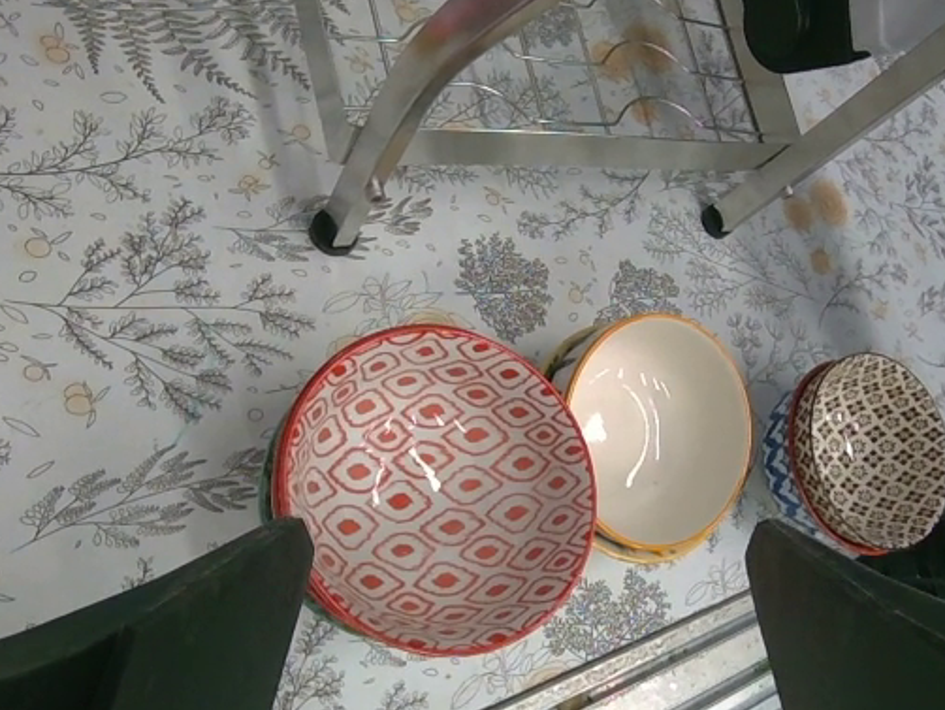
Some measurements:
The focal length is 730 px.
how much further does the gripper need to advance to be level with the red-and-white ceramic bowl at pixel [433, 464]
Around 4.3 in

Figure out whether the red-and-white ceramic bowl at pixel [433, 464] lies left or right of the hand.
Left

